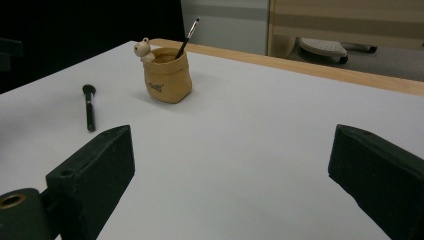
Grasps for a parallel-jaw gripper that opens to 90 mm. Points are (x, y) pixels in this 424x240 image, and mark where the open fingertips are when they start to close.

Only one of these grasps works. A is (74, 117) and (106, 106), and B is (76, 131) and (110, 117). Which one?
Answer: A

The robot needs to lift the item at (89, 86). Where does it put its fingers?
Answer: [[81, 111], [100, 105]]

